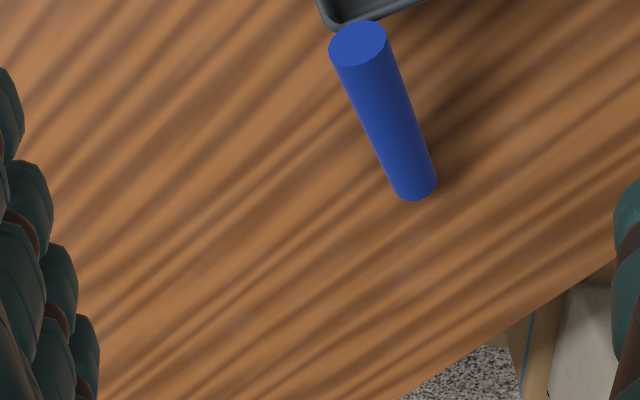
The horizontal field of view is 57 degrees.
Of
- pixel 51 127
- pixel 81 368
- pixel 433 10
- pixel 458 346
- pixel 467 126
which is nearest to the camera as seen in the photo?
pixel 81 368

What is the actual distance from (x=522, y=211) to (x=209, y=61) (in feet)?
0.824

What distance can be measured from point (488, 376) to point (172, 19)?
153.2 cm

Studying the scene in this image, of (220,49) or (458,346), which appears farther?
(458,346)

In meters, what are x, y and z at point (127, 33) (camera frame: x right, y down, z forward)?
(-0.131, -0.113, 0.396)

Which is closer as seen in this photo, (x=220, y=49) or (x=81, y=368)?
(x=81, y=368)

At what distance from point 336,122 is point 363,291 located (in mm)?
148

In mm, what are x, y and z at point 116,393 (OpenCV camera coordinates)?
(-196, 186, 561)

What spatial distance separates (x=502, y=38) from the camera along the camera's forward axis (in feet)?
1.237

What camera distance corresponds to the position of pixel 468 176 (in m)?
0.424

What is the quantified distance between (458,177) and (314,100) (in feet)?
0.390

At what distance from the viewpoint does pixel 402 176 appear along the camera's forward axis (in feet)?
1.250

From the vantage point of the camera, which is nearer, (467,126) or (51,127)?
(467,126)

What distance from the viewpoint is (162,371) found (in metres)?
0.542

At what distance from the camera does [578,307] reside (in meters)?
0.906

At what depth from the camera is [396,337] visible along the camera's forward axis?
0.500 meters

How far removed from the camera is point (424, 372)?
0.516 m

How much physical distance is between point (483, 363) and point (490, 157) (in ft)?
4.476

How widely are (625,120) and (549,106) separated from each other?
52mm

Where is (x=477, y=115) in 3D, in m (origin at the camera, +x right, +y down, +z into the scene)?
(0.109, -0.058, 0.402)

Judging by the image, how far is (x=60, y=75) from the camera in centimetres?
41.5

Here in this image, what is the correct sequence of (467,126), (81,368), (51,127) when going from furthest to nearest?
1. (51,127)
2. (467,126)
3. (81,368)

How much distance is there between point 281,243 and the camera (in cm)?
46.5
